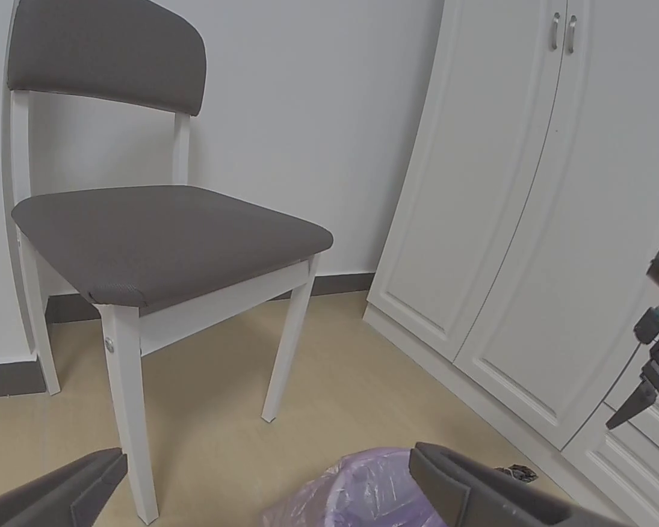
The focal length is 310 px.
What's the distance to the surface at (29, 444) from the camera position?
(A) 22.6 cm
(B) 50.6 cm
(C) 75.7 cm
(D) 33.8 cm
D
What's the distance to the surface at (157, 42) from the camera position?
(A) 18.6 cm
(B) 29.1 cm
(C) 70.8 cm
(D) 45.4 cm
D
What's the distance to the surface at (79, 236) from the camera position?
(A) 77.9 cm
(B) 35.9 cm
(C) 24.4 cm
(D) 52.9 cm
C
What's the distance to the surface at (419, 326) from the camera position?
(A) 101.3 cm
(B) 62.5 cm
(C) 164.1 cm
A
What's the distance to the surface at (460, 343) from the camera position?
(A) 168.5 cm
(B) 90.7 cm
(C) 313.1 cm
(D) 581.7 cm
B
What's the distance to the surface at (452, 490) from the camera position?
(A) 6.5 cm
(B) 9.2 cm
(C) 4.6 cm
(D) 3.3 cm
A
